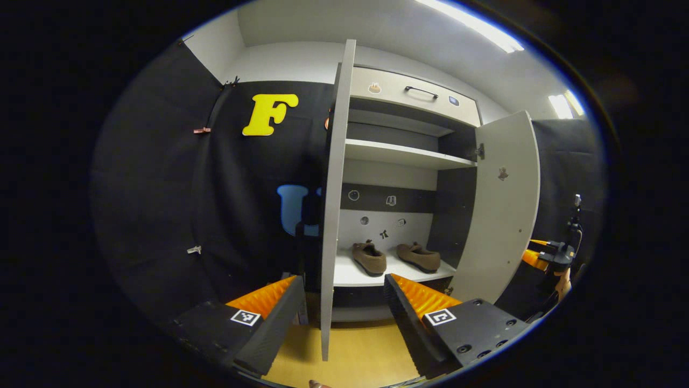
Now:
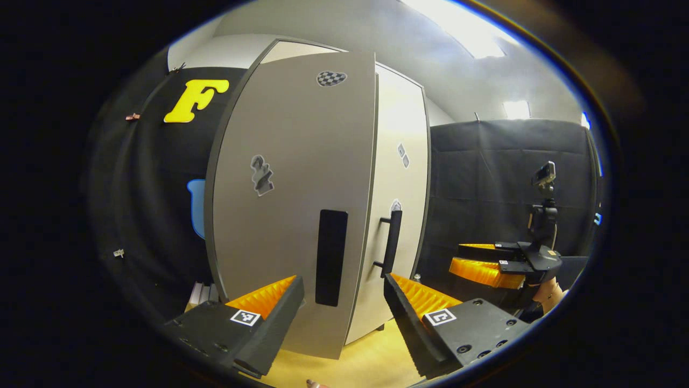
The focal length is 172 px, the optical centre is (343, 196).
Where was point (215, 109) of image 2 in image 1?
[294, 122]
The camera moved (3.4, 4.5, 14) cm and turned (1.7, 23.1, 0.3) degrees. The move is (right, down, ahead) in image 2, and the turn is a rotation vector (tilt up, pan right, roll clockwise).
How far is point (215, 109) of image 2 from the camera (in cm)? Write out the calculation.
Match in image 1: (294, 122)
Lens distortion: too large to triangulate
Depth by eye: about 58.7 cm
